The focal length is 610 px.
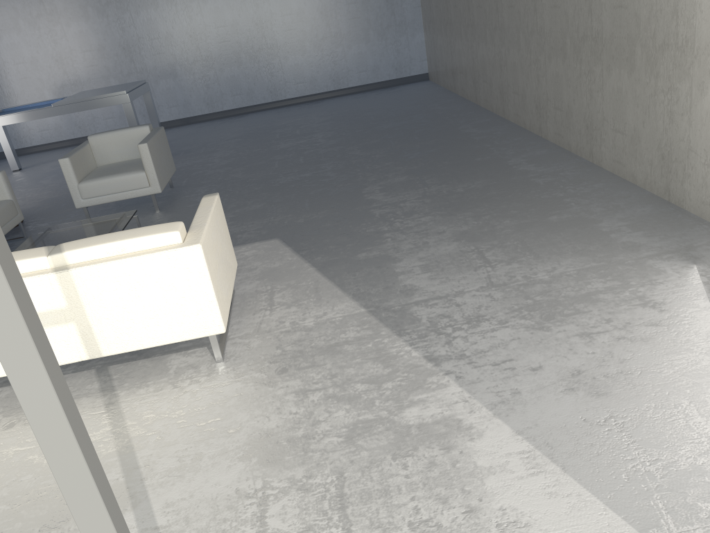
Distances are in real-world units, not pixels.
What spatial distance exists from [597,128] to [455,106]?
10.6ft

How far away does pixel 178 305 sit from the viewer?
2.70 metres

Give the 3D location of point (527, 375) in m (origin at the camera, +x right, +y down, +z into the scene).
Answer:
(0.67, 0.42, 2.38)

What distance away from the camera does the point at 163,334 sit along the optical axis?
2.74 m

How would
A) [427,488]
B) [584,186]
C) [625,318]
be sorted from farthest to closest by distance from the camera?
1. [584,186]
2. [625,318]
3. [427,488]

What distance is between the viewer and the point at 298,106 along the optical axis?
9.52 metres

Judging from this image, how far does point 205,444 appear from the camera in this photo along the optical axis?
232 centimetres

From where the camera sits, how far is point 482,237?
3.69m

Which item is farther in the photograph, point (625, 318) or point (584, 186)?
point (584, 186)

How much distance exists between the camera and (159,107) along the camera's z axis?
952cm

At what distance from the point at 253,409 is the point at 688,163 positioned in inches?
108

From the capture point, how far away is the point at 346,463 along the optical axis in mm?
2100

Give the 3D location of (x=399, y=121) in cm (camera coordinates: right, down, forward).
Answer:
(52, -169, 720)

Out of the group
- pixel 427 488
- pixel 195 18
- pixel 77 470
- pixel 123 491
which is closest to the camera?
pixel 77 470

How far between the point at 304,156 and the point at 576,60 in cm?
285

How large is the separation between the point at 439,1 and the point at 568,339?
6808 millimetres

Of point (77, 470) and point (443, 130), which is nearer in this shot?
point (77, 470)

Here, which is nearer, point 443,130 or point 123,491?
point 123,491

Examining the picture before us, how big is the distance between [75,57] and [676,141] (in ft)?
28.0

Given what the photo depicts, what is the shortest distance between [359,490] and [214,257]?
134 centimetres

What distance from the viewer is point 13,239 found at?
208 inches

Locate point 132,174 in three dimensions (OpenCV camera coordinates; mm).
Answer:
(-1893, -780, 5222)

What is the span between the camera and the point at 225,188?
572 centimetres
